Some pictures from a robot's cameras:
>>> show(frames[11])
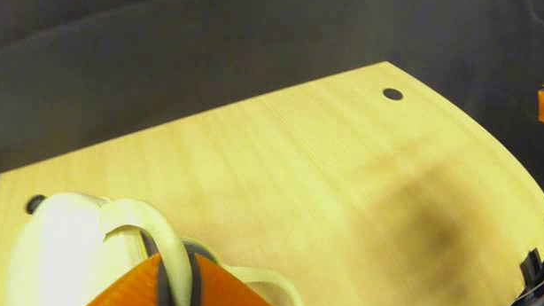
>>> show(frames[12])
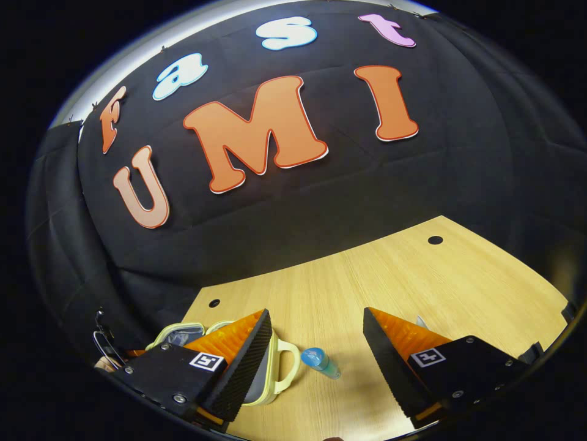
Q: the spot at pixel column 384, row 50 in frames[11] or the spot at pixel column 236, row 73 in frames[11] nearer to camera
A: Of the spot at pixel column 384, row 50 in frames[11] and the spot at pixel column 236, row 73 in frames[11], the camera is closer to the spot at pixel column 236, row 73 in frames[11].
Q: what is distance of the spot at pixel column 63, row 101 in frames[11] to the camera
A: The spot at pixel column 63, row 101 in frames[11] sits 41.3 cm from the camera.
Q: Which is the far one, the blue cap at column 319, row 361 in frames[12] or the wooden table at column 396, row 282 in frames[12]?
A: As for the blue cap at column 319, row 361 in frames[12] and the wooden table at column 396, row 282 in frames[12], the farther away is the wooden table.
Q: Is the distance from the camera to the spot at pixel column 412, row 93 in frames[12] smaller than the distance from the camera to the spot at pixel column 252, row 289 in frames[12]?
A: Yes
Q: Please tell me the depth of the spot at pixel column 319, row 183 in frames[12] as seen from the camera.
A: The camera sees the spot at pixel column 319, row 183 in frames[12] at a depth of 53.9 cm.
